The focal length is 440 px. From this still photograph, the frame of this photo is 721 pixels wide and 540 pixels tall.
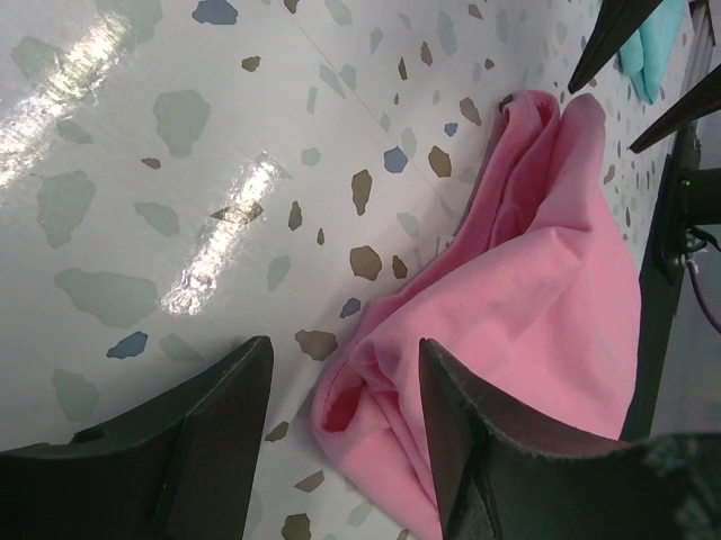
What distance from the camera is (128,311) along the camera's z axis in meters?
0.126

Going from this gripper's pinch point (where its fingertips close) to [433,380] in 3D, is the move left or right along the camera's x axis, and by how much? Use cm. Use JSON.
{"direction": "right", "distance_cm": 2.5}

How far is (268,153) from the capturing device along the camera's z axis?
0.156m

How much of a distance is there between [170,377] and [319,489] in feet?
0.263

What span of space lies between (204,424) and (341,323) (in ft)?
0.326

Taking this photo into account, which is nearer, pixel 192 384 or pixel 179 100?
pixel 192 384

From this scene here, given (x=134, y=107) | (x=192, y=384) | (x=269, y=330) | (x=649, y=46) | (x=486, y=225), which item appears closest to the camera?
(x=192, y=384)

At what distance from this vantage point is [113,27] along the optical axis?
12.1 cm

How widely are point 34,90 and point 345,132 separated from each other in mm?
103

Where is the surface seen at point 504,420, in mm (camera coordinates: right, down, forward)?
(25, 27, 80)

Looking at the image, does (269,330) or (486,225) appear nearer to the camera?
(269,330)

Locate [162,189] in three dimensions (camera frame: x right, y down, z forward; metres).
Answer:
(-0.062, -0.025, 0.132)

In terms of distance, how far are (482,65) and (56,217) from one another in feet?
0.722

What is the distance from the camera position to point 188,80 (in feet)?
0.445

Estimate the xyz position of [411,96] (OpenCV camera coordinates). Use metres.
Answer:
(0.021, -0.083, 0.205)

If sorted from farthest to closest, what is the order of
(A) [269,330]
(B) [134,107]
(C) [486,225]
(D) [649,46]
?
(D) [649,46], (C) [486,225], (A) [269,330], (B) [134,107]

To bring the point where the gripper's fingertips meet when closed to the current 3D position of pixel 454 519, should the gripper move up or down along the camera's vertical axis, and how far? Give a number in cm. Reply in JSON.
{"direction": "down", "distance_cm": 2.8}

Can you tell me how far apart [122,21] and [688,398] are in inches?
27.79

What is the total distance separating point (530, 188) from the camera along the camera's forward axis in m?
0.259

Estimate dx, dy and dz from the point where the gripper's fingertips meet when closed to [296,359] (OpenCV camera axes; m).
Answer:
(-0.019, 0.008, 0.018)

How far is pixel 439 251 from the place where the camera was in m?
0.221

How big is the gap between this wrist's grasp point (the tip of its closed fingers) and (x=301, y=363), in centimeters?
2.8

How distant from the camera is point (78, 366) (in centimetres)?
11.8

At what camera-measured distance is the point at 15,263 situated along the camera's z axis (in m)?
0.109

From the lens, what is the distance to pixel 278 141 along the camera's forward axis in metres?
0.158

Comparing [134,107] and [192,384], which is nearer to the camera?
[192,384]

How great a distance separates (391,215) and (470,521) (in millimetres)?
139
